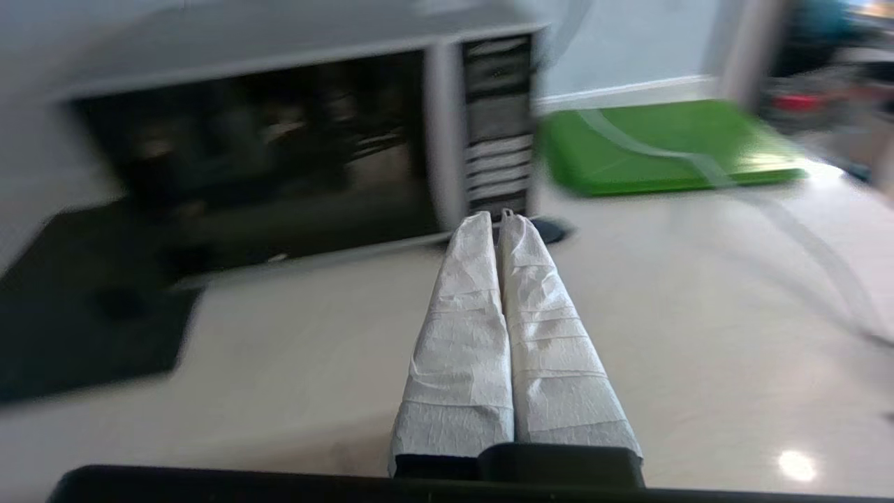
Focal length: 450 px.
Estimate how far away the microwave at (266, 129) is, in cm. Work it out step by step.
Actual span ≈ 46.3 cm
Edges: (99, 154), (531, 90)
Span in pixels = √((531 - 99)² + (154 - 90)²) = 437 px
Distance = focal length × actual span / span in pixels = 450 × 46.3 / 437 = 47.7 cm
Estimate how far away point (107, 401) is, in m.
0.490
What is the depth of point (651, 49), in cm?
90.2
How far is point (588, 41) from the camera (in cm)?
86.6
